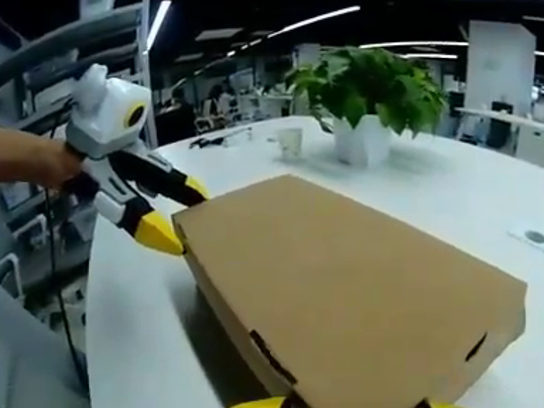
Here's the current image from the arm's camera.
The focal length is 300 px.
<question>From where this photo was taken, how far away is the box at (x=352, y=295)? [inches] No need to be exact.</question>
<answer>~6 in</answer>
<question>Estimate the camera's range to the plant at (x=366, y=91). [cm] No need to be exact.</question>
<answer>~59 cm</answer>
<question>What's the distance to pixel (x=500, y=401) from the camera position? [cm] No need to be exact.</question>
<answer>~13 cm</answer>
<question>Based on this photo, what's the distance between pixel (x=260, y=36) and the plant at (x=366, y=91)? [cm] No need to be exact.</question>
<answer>~635 cm</answer>
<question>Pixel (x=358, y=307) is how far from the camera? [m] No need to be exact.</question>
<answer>~0.14 m</answer>
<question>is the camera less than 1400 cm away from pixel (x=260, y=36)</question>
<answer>Yep</answer>
